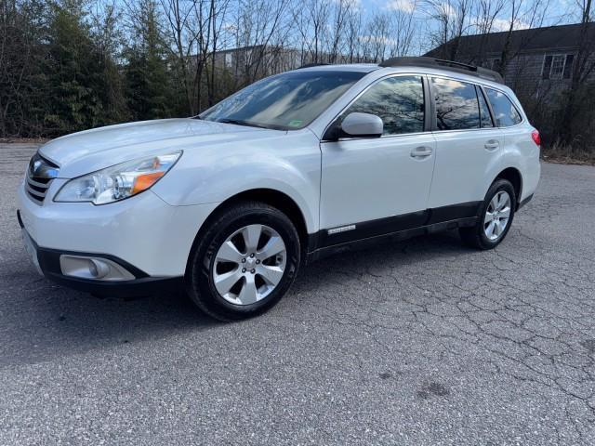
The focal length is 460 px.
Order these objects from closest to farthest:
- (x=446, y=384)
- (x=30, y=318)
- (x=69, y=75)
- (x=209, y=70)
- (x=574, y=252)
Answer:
(x=446, y=384), (x=30, y=318), (x=574, y=252), (x=69, y=75), (x=209, y=70)

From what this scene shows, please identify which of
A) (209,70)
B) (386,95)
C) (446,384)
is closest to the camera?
(446,384)

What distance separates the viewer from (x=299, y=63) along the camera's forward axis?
18.9 metres

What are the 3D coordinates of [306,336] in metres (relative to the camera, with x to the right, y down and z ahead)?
(0.06, 0.73, 2.96)

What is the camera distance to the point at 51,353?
262cm

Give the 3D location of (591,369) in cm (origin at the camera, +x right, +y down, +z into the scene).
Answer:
(173, 86, 272)

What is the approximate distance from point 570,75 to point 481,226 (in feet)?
56.5

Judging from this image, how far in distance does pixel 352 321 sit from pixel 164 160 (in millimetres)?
1642

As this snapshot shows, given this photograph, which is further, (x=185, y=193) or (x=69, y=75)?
(x=69, y=75)

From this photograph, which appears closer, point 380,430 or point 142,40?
point 380,430

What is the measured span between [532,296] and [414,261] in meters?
1.09

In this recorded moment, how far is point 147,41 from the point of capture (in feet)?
47.2

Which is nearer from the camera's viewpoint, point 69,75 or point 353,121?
point 353,121

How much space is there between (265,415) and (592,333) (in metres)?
2.39

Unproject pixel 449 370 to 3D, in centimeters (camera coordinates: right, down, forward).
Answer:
(87, 85, 265)

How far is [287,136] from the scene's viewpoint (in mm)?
3164

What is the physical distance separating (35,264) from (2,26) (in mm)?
12817

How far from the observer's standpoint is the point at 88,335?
2.82 m

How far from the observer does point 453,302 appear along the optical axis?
141 inches

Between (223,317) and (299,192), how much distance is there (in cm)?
97

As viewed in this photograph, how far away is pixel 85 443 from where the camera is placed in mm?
1964

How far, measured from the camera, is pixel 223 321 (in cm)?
305

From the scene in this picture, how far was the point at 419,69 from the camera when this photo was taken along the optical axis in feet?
13.2
